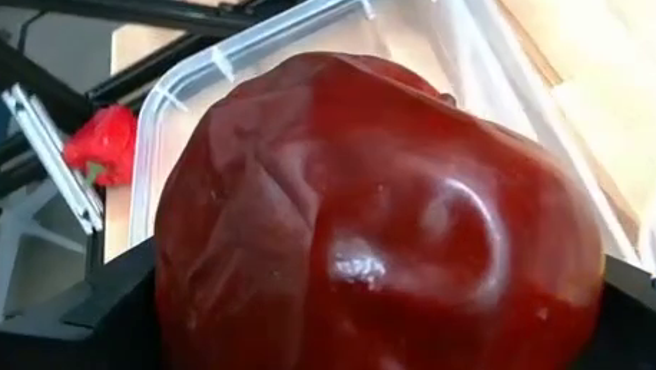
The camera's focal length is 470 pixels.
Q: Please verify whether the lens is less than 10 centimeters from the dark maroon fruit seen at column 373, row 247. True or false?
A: true
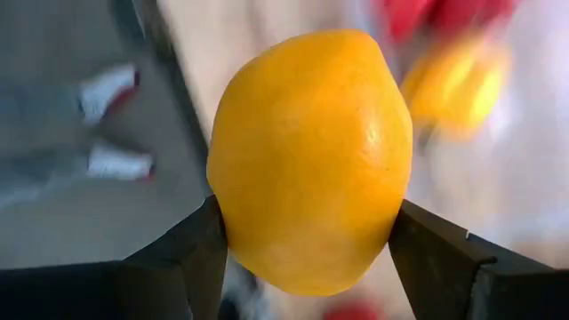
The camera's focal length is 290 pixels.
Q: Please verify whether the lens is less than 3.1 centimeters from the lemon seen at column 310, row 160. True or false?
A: false
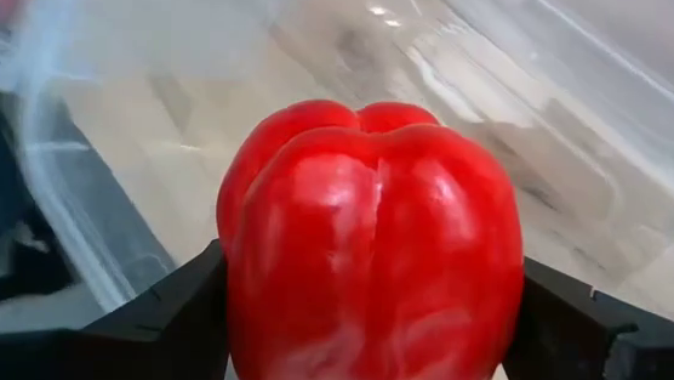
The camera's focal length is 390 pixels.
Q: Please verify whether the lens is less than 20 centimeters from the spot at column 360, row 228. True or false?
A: true
